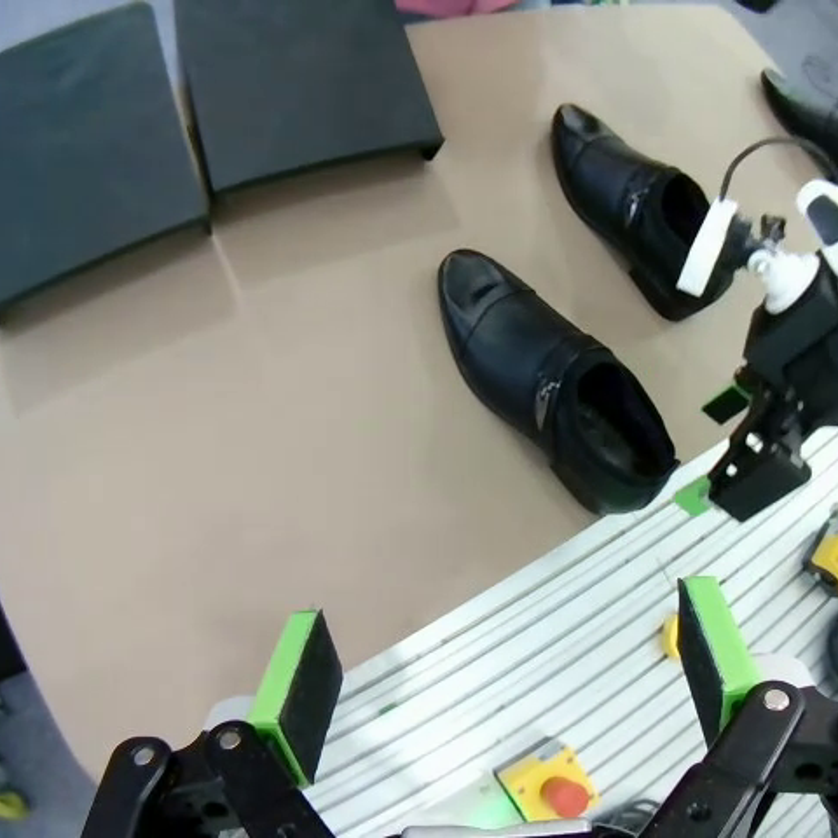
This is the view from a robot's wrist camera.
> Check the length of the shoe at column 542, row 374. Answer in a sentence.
The true length of the shoe at column 542, row 374, not its pixel size, is 26.6 cm.
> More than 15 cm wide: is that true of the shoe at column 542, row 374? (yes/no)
no
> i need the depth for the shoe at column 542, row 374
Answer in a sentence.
The shoe at column 542, row 374 appears at a camera distance of 49.3 cm.
